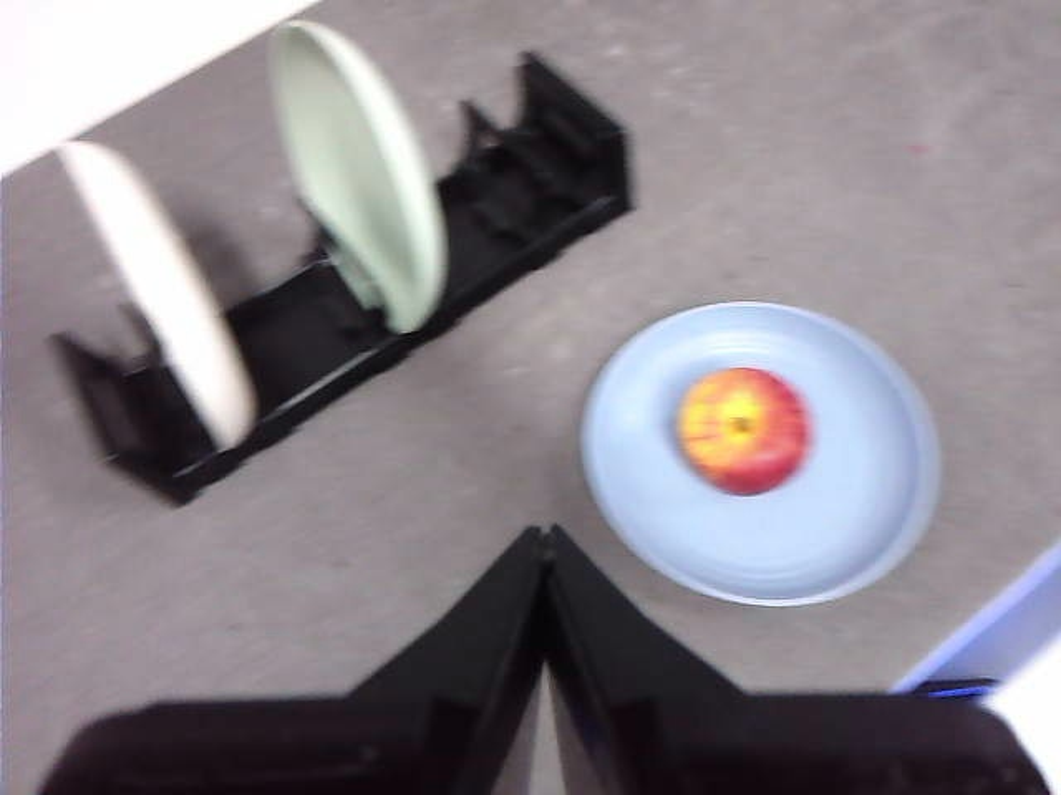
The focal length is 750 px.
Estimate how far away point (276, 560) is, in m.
0.489
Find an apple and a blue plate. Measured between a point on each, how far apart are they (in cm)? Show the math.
Apple: at (741, 418), depth ≈ 42.2 cm
Blue plate: at (804, 542), depth ≈ 43.8 cm
Gap across the image ≈ 8.3 cm
Depth gap = 43.8 − 42.2 = 1.6 cm
Total distance = √(gap across the image² + depth gap²) = √(8.3² + 1.6²) = 8.5 cm
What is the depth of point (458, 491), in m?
0.494
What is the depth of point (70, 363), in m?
0.490
